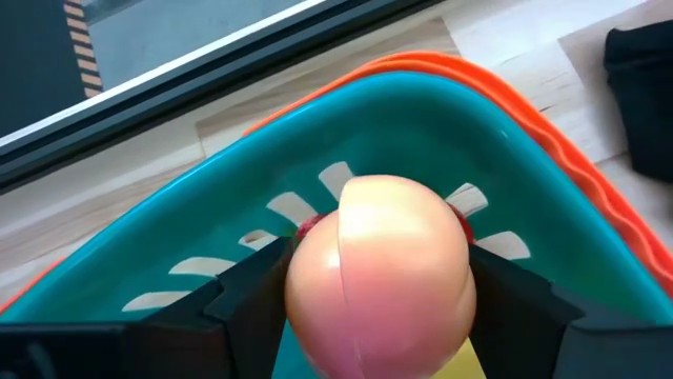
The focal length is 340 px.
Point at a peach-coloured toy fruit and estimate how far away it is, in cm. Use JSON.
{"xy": [380, 284], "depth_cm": 7.6}
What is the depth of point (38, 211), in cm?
24.1
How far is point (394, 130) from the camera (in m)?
0.12
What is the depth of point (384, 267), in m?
0.08
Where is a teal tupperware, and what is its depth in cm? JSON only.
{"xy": [403, 124], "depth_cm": 12.4}
